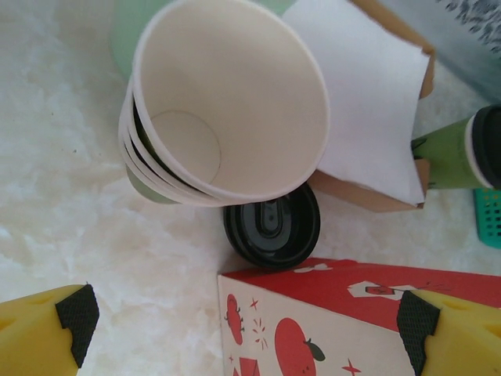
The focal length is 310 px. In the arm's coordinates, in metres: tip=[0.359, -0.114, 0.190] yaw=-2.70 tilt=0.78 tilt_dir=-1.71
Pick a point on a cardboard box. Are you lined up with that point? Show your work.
Cardboard box: at (321, 319)
Going straight down, the gripper lands at: (140, 266)
Error right in the picture ≈ 0.067 m
Error up in the picture ≈ -0.020 m
Picture right, in the arm's axes = (cos(yaw), sin(yaw)) = (cos(-2.70), sin(-2.70)) = (-0.904, -0.427)
Picture up, in the arm's axes = (-sin(yaw), cos(yaw)) = (0.427, -0.904)
Move = error right * picture right + error up * picture up = 0.067 * (-0.904, -0.427) + (-0.020) * (0.427, -0.904) = (-0.069, -0.011) m
New position = tip + move = (0.359, -0.114) + (-0.069, -0.011) = (0.290, -0.125) m
Distance to move = sqrt((-0.069)^2 + (-0.011)^2) = 0.070 m
Lined up (within 0.02 m)? 0.070 >= 0.02, so no
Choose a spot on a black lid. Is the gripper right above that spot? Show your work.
Black lid: at (274, 233)
Going straight down, the gripper lands at: (140, 266)
Error right in the picture ≈ 0.112 m
Error up in the picture ≈ 0.029 m
Picture right, in the arm's axes = (cos(yaw), sin(yaw)) = (cos(-2.70), sin(-2.70)) = (-0.904, -0.427)
Picture up, in the arm's axes = (-sin(yaw), cos(yaw)) = (0.427, -0.904)
Move = error right * picture right + error up * picture up = 0.112 * (-0.904, -0.427) + 0.029 * (0.427, -0.904) = (-0.089, -0.074) m
New position = tip + move = (0.359, -0.114) + (-0.089, -0.074) = (0.270, -0.188) m
Distance to move = sqrt((-0.089)^2 + (-0.074)^2) = 0.116 m
Lined up (within 0.02 m)? 0.116 >= 0.02, so no
